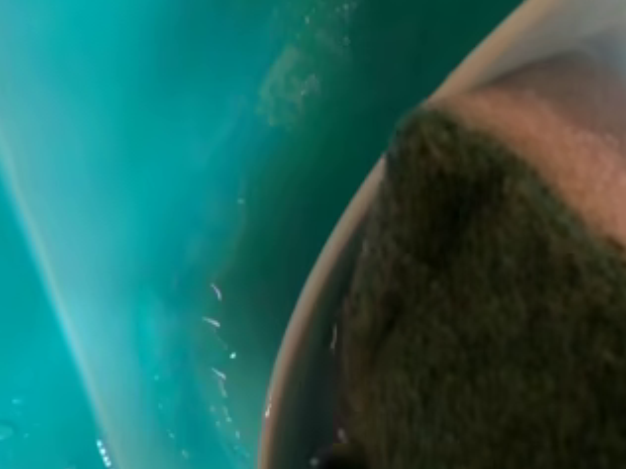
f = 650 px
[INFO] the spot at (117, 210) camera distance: 10 centimeters.
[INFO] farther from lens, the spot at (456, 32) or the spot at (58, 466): The spot at (58, 466).
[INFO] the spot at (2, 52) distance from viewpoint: 9 centimeters.
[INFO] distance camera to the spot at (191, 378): 11 centimeters.
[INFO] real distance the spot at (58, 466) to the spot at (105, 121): 7 centimeters.
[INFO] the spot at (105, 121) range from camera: 9 centimeters.
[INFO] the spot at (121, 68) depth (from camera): 9 centimeters.
